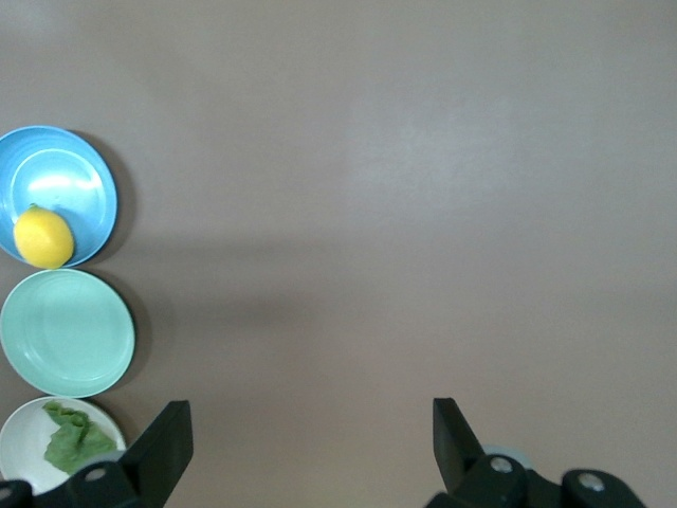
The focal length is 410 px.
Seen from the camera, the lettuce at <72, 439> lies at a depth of 615 mm.
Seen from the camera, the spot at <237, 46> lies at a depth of 552 mm.
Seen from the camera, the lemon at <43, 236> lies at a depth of 538 mm.
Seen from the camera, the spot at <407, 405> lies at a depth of 619 mm.
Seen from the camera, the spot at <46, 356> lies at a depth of 610 mm.
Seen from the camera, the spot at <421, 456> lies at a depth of 630 mm.
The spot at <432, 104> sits 556 mm from the camera.
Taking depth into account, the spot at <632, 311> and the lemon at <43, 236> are 826 mm apart.
